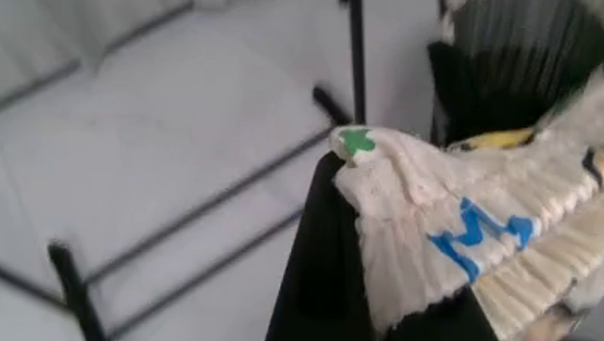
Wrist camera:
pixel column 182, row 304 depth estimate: 106.9 centimetres
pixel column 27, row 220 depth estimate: 121.9 centimetres
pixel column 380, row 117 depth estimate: 125.5 centimetres
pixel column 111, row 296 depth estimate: 109.6 centimetres
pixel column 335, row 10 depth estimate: 146.7 centimetres
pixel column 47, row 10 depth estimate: 125.3 centimetres
